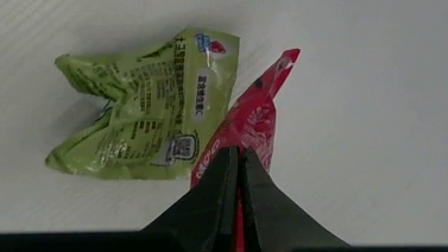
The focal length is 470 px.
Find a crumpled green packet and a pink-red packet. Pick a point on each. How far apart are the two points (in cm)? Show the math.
Crumpled green packet: pixel (143, 106), depth ≈ 23.6 cm
Pink-red packet: pixel (258, 118), depth ≈ 18.8 cm
Difference in the image plane ≈ 5.6 cm
Depth difference = 23.6 - 18.8 = 4.8 cm
Distance = √(difference in the image plane² + depth difference²) = √(5.6² + 4.8²) = 7.4 cm
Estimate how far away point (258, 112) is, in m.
0.189
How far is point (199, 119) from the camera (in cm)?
25.6
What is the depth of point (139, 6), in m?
0.247
